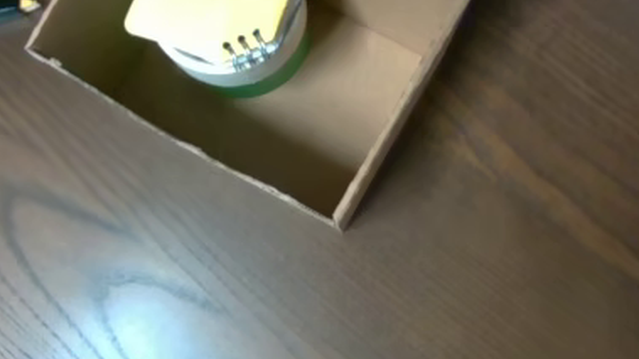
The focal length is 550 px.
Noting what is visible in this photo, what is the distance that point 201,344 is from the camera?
36.1 cm

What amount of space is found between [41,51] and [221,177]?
134 millimetres

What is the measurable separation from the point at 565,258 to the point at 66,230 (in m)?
0.34

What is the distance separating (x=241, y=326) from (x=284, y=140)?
12.8 cm

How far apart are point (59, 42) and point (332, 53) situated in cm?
17.0

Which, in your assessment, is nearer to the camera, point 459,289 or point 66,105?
point 459,289

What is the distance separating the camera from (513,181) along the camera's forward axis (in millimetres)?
362

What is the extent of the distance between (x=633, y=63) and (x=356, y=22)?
0.603ft

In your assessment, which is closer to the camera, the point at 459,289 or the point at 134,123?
the point at 459,289

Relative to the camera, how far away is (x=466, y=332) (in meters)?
0.35

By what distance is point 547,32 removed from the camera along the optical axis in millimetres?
374

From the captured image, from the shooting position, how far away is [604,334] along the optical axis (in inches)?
13.60

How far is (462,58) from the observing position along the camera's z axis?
1.232 ft

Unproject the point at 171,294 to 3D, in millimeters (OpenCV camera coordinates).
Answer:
(-101, 78, 367)

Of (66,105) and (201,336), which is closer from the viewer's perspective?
(201,336)

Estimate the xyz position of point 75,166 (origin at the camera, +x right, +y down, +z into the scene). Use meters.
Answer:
(-0.172, -0.009, 0.383)

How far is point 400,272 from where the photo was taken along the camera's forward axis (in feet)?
1.18

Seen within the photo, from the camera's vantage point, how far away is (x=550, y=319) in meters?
0.35

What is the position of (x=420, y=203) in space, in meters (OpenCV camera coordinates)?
(0.067, 0.016, 0.364)

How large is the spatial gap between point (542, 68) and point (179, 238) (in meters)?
0.27

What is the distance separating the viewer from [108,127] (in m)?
0.39
